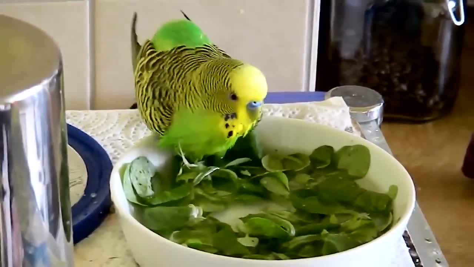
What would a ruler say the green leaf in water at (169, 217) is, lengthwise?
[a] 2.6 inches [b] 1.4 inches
b
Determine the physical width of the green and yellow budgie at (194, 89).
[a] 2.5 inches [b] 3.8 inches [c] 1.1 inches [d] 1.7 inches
a
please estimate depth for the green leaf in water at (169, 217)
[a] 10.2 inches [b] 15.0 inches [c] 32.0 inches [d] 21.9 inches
d
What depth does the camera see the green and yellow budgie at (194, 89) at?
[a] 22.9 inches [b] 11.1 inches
a
